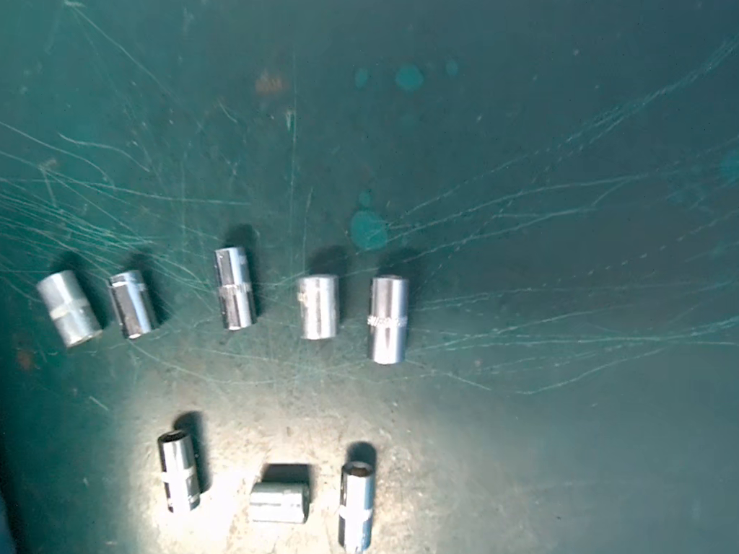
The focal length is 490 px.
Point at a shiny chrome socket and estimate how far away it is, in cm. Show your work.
Position in the image: (68, 306)
Endpoints: (52, 275), (84, 340)
Apparent size = √((84 − 52)² + (340 − 275)²) = 72 px
Real size ≈ 2.4 cm
Depth = focal length × real size / apparent size = 490 × 2.4 / 72 = 16.3 cm
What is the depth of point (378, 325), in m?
0.154
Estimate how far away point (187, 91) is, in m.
0.164
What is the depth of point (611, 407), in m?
0.157
